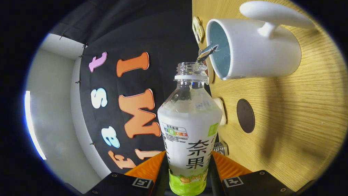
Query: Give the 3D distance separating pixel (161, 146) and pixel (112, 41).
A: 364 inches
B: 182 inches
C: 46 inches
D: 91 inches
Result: C
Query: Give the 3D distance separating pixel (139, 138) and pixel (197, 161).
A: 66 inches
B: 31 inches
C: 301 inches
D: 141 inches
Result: B
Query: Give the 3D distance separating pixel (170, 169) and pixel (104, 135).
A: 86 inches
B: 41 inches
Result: B
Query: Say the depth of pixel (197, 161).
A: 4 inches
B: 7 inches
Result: A
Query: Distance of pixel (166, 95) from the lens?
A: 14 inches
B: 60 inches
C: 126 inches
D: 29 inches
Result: D
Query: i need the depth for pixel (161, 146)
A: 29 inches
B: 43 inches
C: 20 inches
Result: A
